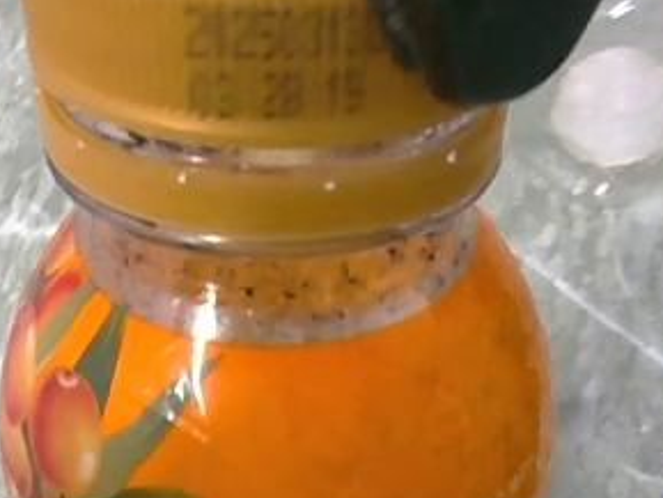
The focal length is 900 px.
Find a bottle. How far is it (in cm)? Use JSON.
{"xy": [276, 384], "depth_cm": 7.3}
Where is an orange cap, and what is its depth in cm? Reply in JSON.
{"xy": [200, 21], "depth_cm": 5.7}
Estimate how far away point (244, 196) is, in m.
0.065
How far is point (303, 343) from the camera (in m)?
0.073
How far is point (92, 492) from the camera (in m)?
0.079
